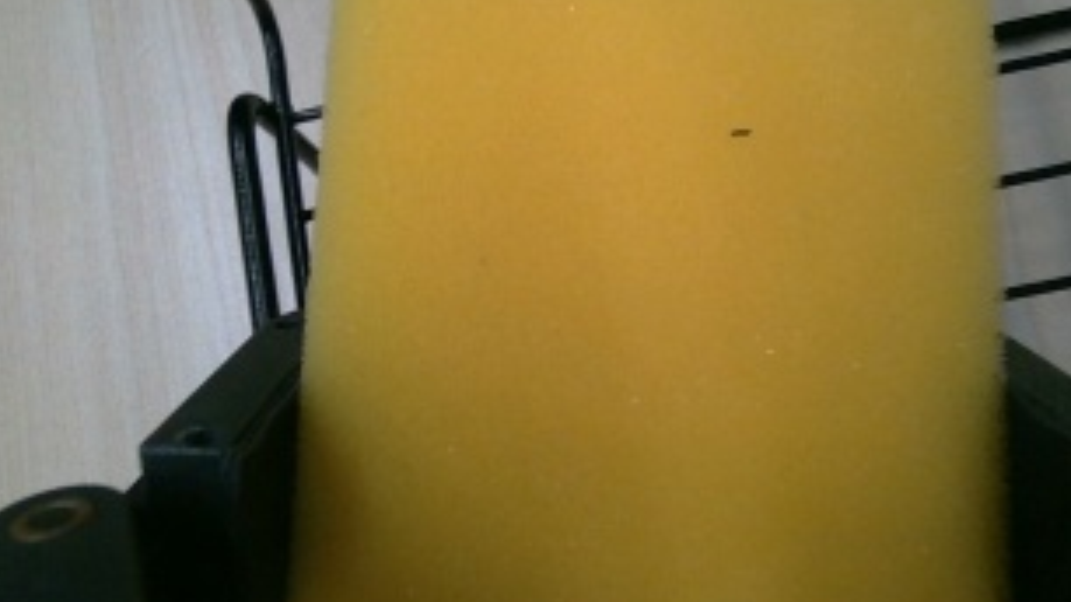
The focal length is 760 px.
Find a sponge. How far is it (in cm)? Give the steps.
Pixel: (645, 292)
Edges: (309, 295), (999, 295)
Size in pixels = 999 - 309 = 690 px
Physical size ≈ 6.6 cm
Distance from the camera = focal length · physical size / size in pixels = 760 · 6.6 / 690 = 7.3 cm
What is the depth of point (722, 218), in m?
0.071
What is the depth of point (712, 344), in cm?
7.0
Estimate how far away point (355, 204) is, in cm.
7.1
